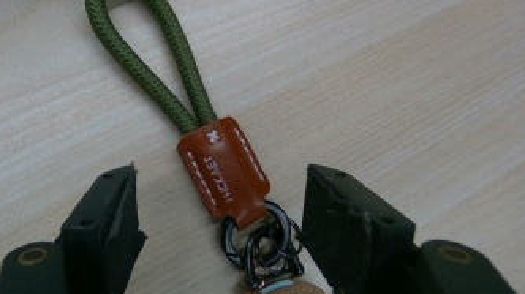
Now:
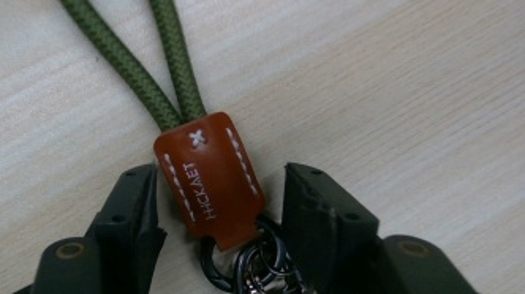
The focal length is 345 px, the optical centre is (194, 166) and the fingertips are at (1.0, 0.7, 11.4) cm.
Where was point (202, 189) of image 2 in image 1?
[221, 177]
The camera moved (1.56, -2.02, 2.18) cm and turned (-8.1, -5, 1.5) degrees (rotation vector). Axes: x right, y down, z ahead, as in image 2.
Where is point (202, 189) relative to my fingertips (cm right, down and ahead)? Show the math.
In image 1: (221, 177)
Lens distortion: small
Corrected for the turn = (221, 177) rotated by (8.1, 5, -1.5) degrees = (252, 127)
Disparity in y = 127 − 189 = -62 px
Pixels from centre = 127 − 166 = -39 px
Depth = (focal length × move down − pixels from centre × move ahead) ÷ disparity = (345 × (-2.02) − (-39) × 2.18) ÷ (-62) = (-696.9 − (-85.02)) ÷ (-62) = -611.88 ÷ (-62) = 9.9 cm
Right of the camera = (x − centre x) × depth ÷ focal length = (202 − 194) × 9.9 ÷ 345 = 0.2 cm
Down from the camera = (y − centre y) × depth ÷ focal length = (189 − 166) × 9.9 ÷ 345 = 0.7 cm
Offset = (right, down, depth) − fingertips = (0.2, 0.7, 9.9) − (1.0, 0.7, 11.4) = (-0.8, 0.0, -1.5) cm
Between the fingers? yes
